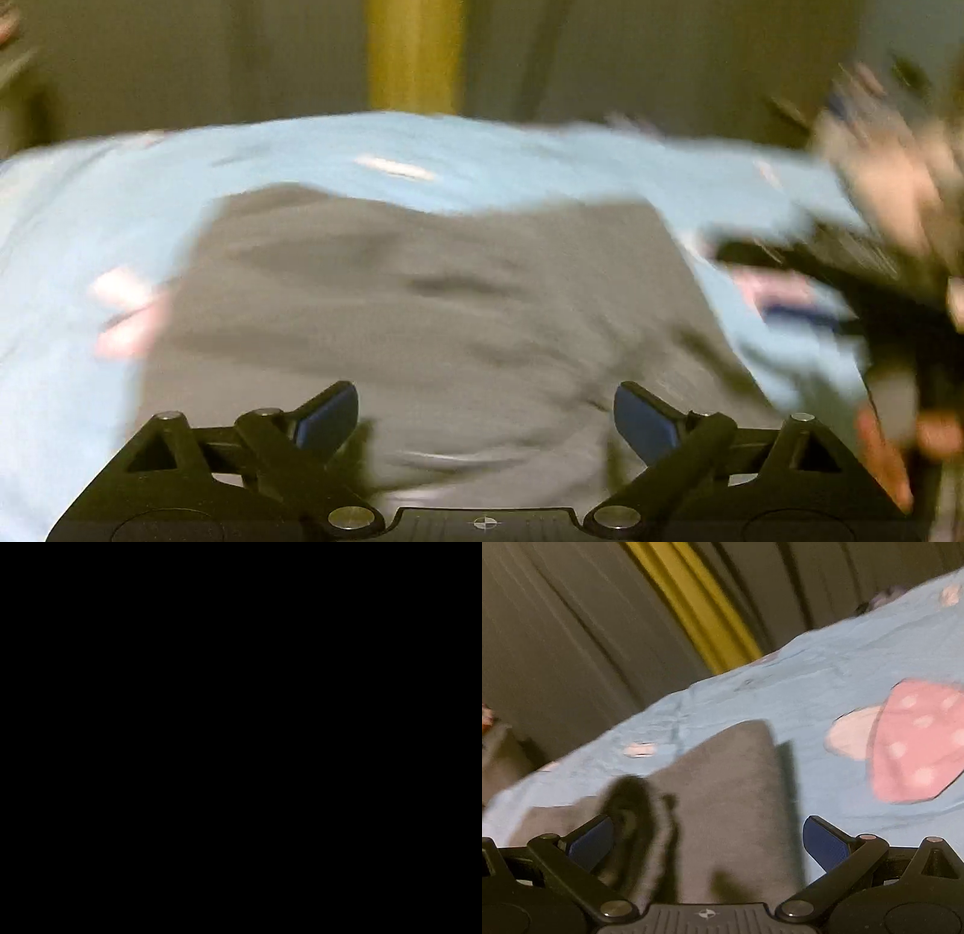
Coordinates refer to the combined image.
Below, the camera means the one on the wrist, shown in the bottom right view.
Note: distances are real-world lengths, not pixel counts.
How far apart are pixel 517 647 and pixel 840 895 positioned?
5.577 ft

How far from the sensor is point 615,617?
1129 millimetres

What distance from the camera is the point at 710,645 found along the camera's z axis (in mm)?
1128

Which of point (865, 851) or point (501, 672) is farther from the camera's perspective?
point (501, 672)

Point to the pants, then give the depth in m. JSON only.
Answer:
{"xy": [732, 795], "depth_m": 0.219}

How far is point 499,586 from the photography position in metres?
1.067

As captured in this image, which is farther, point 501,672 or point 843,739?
point 501,672

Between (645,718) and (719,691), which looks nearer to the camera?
(719,691)

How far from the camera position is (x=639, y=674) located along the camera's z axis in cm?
126.9

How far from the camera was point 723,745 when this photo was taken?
0.851ft

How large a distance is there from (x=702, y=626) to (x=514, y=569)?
0.961 meters

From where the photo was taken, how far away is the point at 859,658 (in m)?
0.328

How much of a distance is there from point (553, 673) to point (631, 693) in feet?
1.445

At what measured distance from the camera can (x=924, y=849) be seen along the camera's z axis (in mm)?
74

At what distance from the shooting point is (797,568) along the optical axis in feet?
3.140

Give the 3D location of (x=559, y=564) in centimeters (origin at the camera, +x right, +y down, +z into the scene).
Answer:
(-67.8, -74.4, 100.6)

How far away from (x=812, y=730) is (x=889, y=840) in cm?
14.0

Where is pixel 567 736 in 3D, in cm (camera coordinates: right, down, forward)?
(-86.6, -1.1, 155.2)
